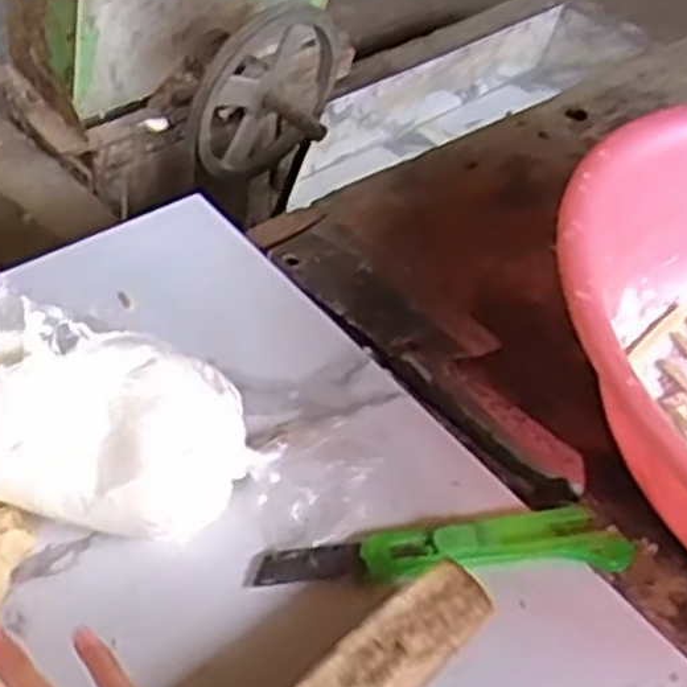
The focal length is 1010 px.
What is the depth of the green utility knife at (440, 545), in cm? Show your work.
Edges: (260, 558), (636, 542)
Real size across the line of sight: about 18.9 cm
Size in pixels = sqrt((636 - 260)^2 + (558 - 542)^2) = 376 px
Depth = focal length * real size / size in pixels = 1010 * 18.9 / 376 = 50.8 cm
